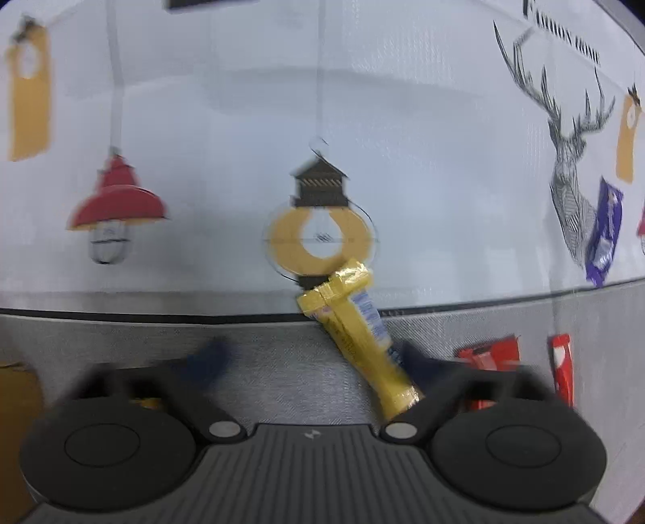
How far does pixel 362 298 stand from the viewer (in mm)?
148

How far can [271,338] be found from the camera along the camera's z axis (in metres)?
0.157

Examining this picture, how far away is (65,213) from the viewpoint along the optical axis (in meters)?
0.154

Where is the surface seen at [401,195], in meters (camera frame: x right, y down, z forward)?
(0.053, -0.046, 0.176)

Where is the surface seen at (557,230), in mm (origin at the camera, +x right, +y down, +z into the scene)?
(203, -33, 189)

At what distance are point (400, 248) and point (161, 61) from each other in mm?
190

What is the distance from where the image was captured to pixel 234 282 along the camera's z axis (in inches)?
6.39

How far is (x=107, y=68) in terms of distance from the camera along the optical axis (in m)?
0.127

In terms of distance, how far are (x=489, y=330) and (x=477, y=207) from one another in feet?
0.274

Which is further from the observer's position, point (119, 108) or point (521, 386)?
point (119, 108)

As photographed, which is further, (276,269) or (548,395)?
(276,269)

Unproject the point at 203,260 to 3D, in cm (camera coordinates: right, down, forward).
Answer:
(-6.4, -0.5, 16.2)

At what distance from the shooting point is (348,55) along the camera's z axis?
144mm

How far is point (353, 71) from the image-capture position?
0.491ft

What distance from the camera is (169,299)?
15.6 centimetres

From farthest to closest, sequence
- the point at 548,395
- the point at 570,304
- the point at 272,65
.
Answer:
the point at 570,304
the point at 272,65
the point at 548,395

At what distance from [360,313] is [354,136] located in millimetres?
104

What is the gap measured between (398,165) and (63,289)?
23.7 centimetres

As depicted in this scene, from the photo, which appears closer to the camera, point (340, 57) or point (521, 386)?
point (521, 386)

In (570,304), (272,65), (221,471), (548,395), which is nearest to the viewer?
(221,471)

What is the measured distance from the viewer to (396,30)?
0.445 feet

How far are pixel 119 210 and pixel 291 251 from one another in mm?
115

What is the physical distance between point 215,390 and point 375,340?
8.9 cm
